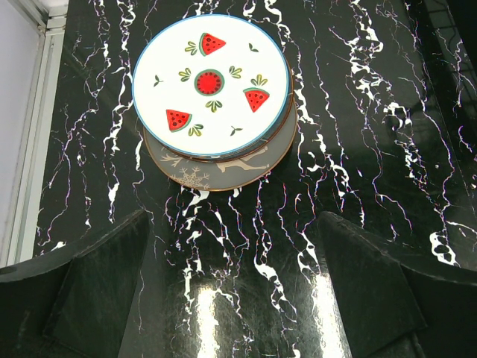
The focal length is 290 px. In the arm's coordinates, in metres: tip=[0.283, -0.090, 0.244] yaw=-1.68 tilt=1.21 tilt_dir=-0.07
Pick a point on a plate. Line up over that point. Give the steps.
Plate: pixel (211, 81)
Where the gripper would land: (251, 258)
Gap right in the image ≈ -0.052 m
Gap up in the image ≈ 0.228 m
Image right, in the arm's axes = (cos(yaw), sin(yaw)) = (cos(-1.68), sin(-1.68)) = (-0.109, -0.994)
Image up, in the arm's axes = (-sin(yaw), cos(yaw)) = (0.994, -0.109)
Move = gap right × image right + gap up × image up = -0.052 × (-0.109, -0.994) + 0.228 × (0.994, -0.109) = (0.232, 0.027) m
New position = tip + move = (0.283, -0.090) + (0.232, 0.027) = (0.515, -0.063) m
Distance to move = √(0.232² + 0.027²) = 0.234 m
Lined up before moving (within 0.02 m)? 0.234 ≥ 0.02, so no
